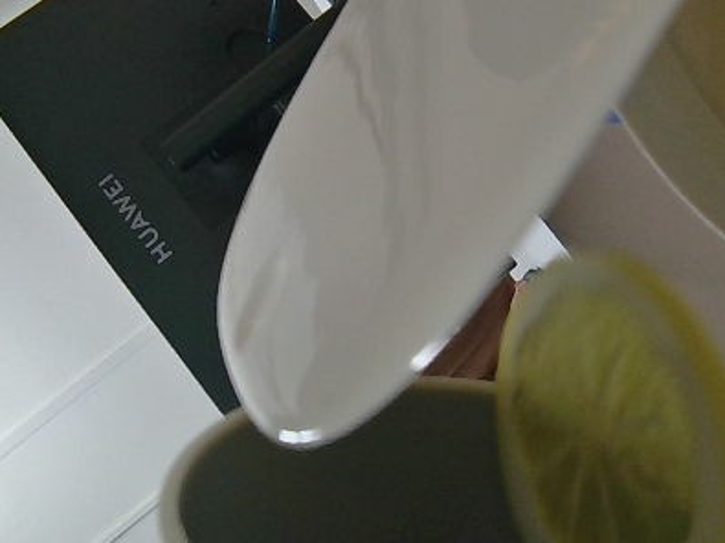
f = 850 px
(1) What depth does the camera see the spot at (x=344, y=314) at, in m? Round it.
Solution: 0.10
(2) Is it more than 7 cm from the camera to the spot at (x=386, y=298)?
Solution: yes
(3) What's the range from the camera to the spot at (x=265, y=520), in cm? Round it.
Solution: 15
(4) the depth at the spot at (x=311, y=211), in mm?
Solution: 126
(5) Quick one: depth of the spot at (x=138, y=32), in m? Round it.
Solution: 0.89
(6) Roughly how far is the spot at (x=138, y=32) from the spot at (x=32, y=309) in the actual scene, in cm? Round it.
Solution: 190
